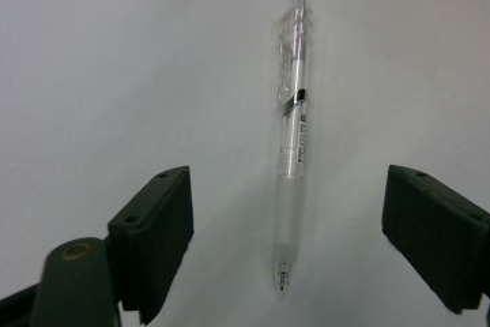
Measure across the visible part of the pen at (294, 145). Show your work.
True span ~ 1.1 cm
Opposite edges: (281, 145), (304, 146)
Span in the image = sqrt((304 - 281)**2 + (146 - 145)**2) = 23 px
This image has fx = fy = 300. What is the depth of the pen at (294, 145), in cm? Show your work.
Distance = focal length * true span / span in the image = 300 * 1.1 / 23 = 14.3 cm
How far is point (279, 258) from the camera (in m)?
0.135
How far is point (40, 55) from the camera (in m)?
0.157
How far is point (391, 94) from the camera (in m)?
0.150
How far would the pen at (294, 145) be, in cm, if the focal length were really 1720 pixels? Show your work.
Distance = focal length * true span / span in the image = 1720 * 1.1 / 23 = 82.3 cm
